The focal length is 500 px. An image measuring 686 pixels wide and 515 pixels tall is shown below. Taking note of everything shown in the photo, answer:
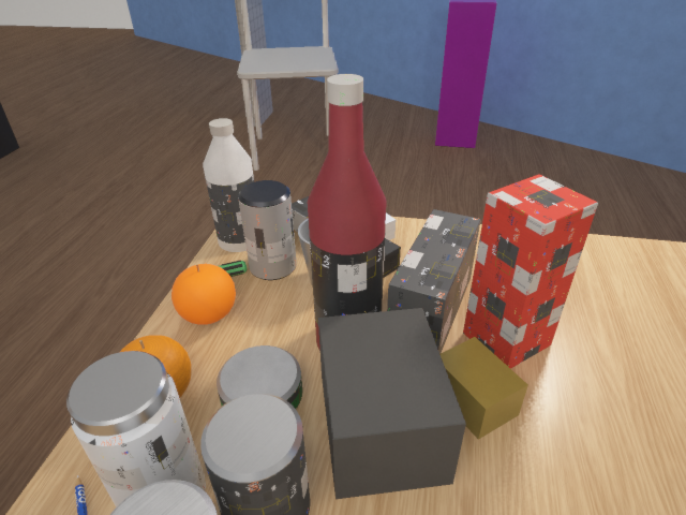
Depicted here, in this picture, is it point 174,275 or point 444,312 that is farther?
point 174,275

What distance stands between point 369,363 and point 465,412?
11.9 cm

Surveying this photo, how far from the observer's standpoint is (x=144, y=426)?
33.8 centimetres

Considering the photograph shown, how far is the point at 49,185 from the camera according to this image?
7.603ft

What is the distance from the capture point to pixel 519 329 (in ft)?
1.670

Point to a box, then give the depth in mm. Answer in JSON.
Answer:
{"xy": [387, 403], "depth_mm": 405}

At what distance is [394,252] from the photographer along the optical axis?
67.1cm

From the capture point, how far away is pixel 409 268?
1.764 feet

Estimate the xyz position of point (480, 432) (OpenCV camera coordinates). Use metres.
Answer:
(0.131, 0.166, 0.472)

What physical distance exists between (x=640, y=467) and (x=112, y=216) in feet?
6.822

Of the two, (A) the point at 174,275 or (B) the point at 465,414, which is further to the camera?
(A) the point at 174,275

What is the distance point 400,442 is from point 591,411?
23.2cm

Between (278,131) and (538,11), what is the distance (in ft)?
4.763

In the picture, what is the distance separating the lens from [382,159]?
2.488 m

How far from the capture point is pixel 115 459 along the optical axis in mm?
340

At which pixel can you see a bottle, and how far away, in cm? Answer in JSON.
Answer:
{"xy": [226, 184], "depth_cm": 66.7}

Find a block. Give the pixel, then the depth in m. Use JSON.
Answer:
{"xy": [483, 386], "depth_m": 0.470}

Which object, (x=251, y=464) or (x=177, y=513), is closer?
(x=177, y=513)

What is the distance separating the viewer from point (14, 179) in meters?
2.367

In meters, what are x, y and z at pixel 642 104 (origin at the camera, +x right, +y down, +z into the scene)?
(1.390, -0.709, 2.308)
